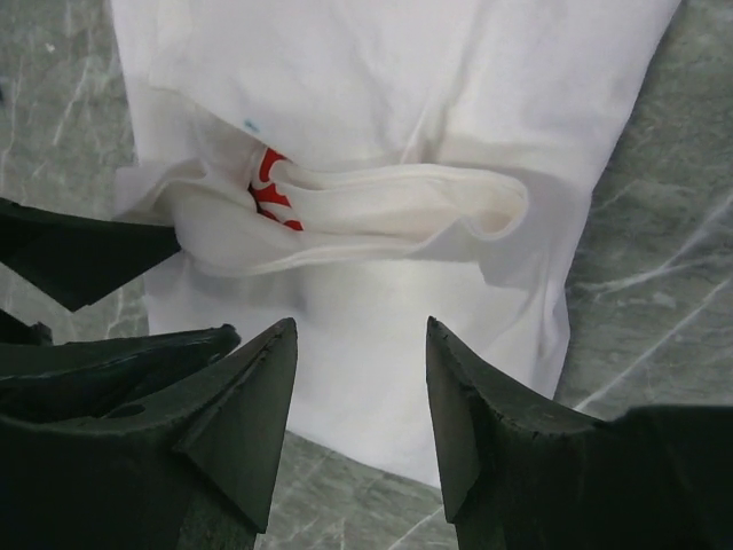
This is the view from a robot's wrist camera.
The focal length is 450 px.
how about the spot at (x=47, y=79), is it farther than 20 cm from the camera yes
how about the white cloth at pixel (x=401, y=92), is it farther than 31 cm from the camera no
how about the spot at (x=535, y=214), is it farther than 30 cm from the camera no
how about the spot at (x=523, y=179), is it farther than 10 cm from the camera yes
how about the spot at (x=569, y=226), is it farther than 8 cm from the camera yes
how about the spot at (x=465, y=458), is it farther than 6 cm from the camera yes
